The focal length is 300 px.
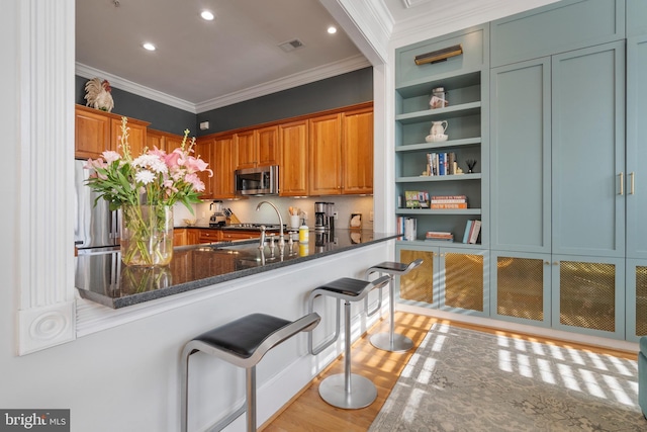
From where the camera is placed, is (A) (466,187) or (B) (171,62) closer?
(A) (466,187)

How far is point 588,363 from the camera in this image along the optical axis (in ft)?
7.33

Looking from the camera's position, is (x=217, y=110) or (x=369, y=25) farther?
(x=217, y=110)

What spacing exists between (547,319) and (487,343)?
2.08ft

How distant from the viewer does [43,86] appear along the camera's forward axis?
0.82 metres

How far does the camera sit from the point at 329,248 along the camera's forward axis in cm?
195

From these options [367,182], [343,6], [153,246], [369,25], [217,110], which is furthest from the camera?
[217,110]

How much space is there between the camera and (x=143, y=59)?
12.4 ft

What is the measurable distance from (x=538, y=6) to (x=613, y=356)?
3058 mm

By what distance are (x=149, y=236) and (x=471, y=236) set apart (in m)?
2.88

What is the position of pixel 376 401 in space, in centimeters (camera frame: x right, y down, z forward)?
(32, 112, 180)

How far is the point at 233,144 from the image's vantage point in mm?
4805

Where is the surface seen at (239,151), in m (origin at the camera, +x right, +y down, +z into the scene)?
(-1.34, -1.03, 4.74)

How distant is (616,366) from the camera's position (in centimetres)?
219

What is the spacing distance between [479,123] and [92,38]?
14.3ft

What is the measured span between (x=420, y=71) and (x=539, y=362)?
2924 mm

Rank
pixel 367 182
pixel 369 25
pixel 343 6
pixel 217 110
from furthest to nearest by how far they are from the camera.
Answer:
pixel 217 110 → pixel 367 182 → pixel 369 25 → pixel 343 6

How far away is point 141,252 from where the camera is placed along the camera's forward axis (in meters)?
1.22

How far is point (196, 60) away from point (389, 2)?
7.99ft

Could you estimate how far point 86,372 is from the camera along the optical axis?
3.02ft

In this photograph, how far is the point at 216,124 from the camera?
206 inches

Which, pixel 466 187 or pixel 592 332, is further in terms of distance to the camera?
pixel 466 187

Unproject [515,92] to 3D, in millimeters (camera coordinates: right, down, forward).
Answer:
(1802, -1160, 2809)
